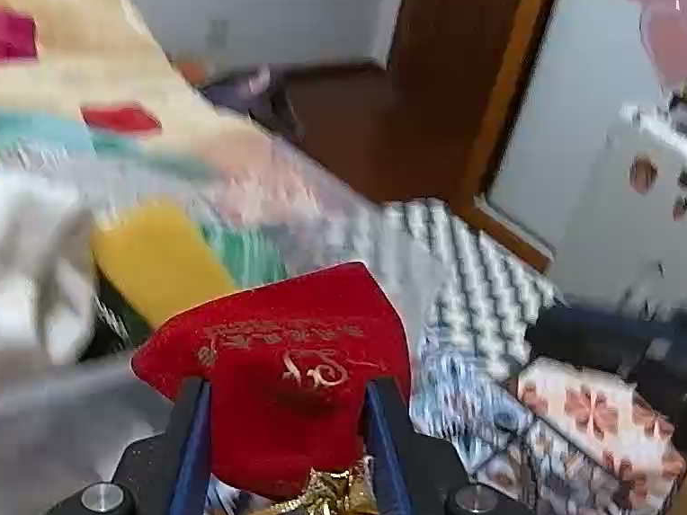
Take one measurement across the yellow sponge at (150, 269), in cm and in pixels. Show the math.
Actual size ≈ 3.6 cm
Edge pixels: (120, 291), (201, 234)
Size in the image = √((201 − 120)² + (291 − 234)²) = 99 px
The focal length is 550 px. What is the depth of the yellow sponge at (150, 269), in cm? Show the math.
Depth = focal length × actual size / size in the image = 550 × 3.6 / 99 = 20.0 cm
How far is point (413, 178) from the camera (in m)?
1.78
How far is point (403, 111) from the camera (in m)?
2.24
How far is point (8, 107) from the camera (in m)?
0.56
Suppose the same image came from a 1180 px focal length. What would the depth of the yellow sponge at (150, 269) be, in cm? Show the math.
Depth = focal length × actual size / size in the image = 1180 × 3.6 / 99 = 42.9 cm
